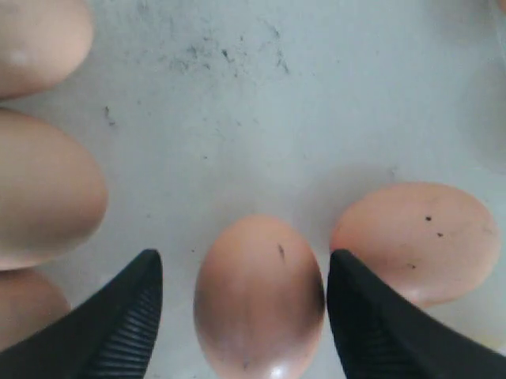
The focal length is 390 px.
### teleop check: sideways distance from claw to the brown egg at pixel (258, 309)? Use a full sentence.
Taken left-right from the claw, the brown egg at pixel (258, 309) is located 0.1 inches right.

